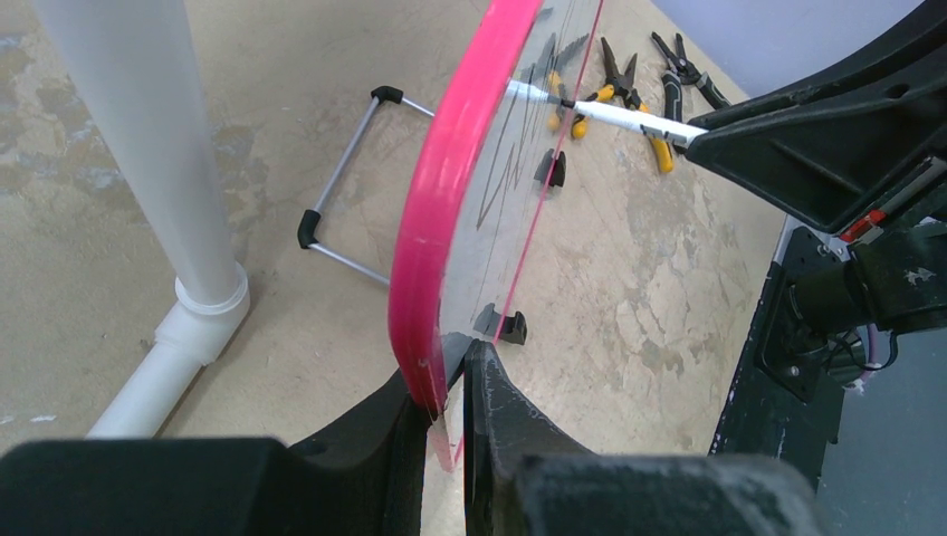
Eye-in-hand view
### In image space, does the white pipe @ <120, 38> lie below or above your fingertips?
above

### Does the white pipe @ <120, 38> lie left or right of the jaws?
left

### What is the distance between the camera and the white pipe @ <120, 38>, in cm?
9.5 cm

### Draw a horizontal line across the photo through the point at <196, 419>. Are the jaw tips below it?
no

